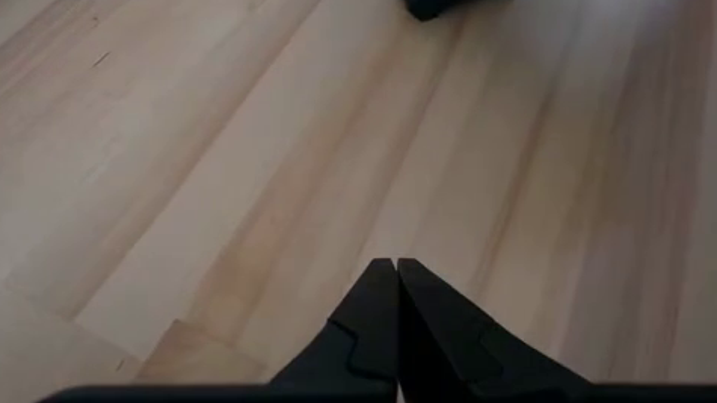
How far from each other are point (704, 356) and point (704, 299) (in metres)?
0.016

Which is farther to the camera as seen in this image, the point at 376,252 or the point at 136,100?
the point at 136,100

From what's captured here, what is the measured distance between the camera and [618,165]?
157mm

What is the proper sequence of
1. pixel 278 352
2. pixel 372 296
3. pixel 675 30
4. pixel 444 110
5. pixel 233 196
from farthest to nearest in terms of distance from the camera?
1. pixel 675 30
2. pixel 444 110
3. pixel 233 196
4. pixel 278 352
5. pixel 372 296

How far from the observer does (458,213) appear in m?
0.144

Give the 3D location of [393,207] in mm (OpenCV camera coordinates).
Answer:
(10, 2, 144)

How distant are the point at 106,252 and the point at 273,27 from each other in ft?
0.334

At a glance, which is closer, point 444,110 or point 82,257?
point 82,257

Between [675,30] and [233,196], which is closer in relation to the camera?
[233,196]

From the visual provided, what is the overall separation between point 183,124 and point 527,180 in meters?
0.110

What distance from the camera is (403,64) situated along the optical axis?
17.6cm

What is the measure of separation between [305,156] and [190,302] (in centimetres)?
5.5

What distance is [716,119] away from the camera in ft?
0.556

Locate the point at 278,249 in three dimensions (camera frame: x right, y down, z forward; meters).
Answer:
(-0.022, 0.013, 0.135)

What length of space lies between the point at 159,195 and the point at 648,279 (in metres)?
0.140

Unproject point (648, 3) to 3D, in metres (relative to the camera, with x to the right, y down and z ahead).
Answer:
(0.120, -0.082, 0.202)

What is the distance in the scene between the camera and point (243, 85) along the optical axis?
6.55 inches

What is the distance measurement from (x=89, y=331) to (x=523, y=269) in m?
0.114

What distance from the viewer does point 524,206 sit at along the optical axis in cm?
14.7

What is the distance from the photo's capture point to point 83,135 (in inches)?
5.97

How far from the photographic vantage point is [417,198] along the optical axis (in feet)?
0.479

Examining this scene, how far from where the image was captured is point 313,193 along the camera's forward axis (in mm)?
145

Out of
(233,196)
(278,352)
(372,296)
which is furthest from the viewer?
(233,196)
